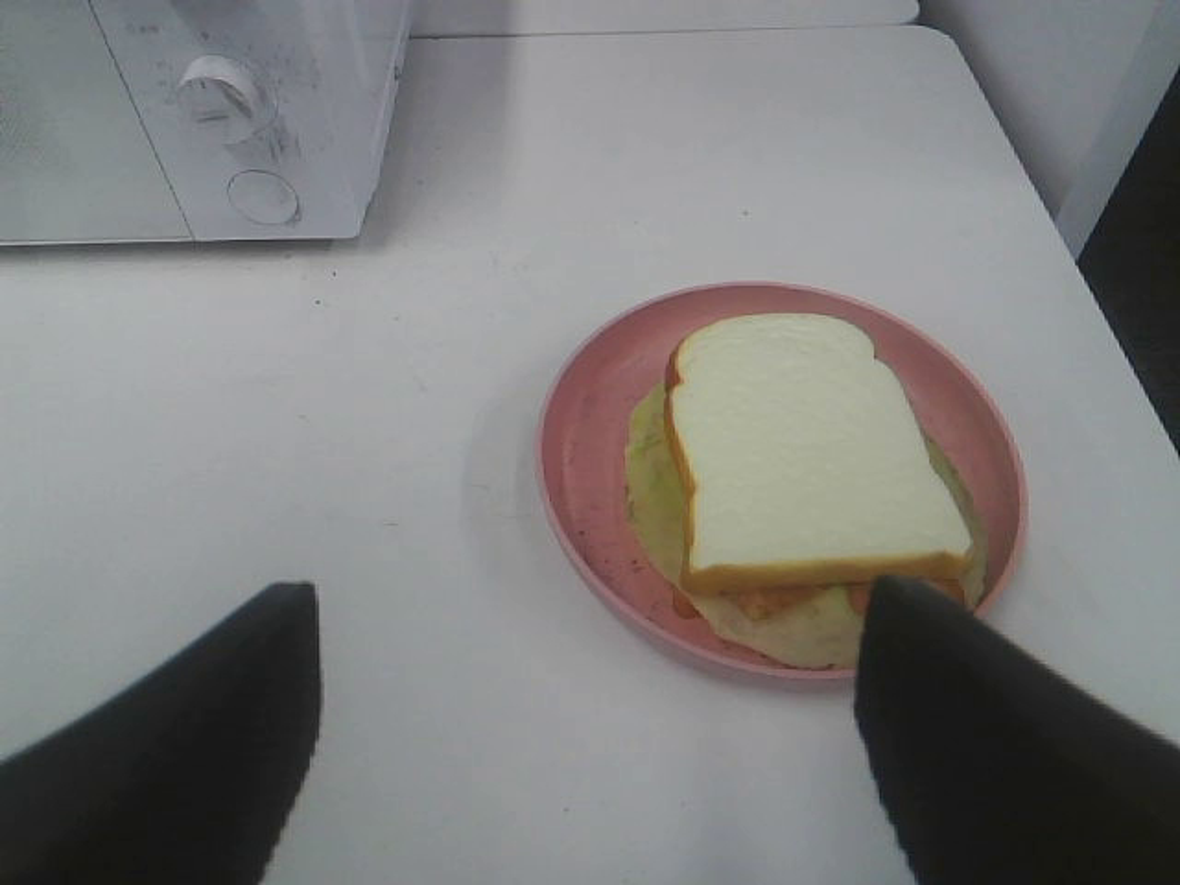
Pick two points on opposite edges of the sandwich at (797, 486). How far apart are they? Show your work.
Physical size ≈ 12.4 cm
Edges: (652, 559), (919, 426)
Size in pixels = √((919 - 652)² + (559 - 426)²) = 298 px
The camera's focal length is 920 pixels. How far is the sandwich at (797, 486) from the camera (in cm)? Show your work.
Distance from the camera = focal length × physical size / size in pixels = 920 × 12.4 / 298 = 38.3 cm
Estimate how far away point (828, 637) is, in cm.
35.5
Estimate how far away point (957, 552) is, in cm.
34.8
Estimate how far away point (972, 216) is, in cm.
54.9
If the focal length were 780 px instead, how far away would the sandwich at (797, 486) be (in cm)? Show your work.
Distance from the camera = focal length × physical size / size in pixels = 780 × 12.4 / 298 = 32.5 cm
